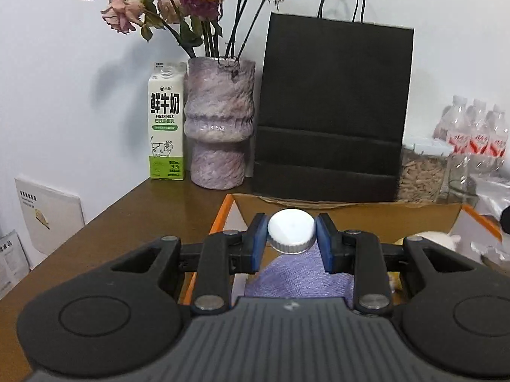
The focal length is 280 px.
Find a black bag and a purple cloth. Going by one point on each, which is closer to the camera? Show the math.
Black bag: at (333, 113), depth: about 47.6 cm
Purple cloth: at (303, 279), depth: about 23.6 cm
Comparison: 23.6 < 47.6
Closer to the camera: purple cloth
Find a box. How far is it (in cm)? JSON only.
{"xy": [220, 219], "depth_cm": 27.2}
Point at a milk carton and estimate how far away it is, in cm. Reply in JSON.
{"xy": [167, 132], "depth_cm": 51.3}
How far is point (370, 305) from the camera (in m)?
0.058
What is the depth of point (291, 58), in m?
0.462
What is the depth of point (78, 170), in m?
0.662
